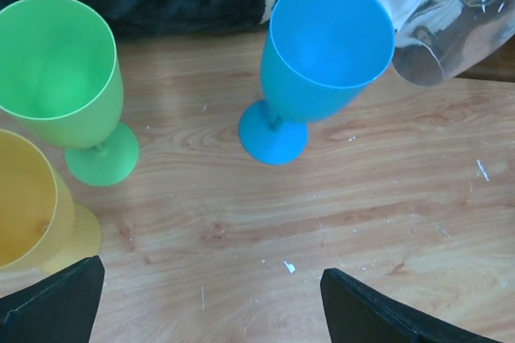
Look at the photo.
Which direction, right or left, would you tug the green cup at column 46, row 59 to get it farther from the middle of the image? left
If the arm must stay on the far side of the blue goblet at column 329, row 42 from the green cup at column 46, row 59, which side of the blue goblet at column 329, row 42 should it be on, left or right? right
